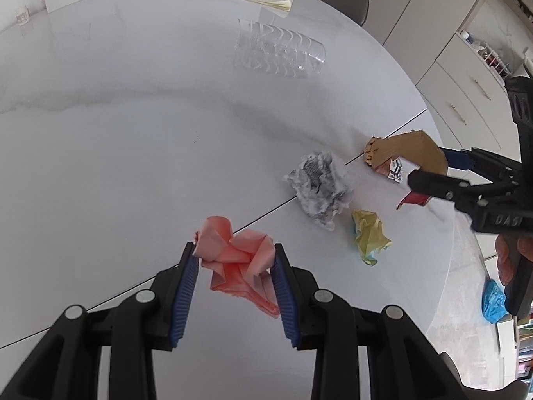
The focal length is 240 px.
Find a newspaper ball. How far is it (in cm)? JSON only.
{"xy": [319, 189], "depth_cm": 19.3}
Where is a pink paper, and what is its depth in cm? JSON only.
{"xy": [237, 259], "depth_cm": 11.4}
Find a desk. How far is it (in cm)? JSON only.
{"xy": [101, 175], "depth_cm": 20.6}
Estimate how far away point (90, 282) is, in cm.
16.5
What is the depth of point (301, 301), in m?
0.076
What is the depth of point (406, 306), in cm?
19.7
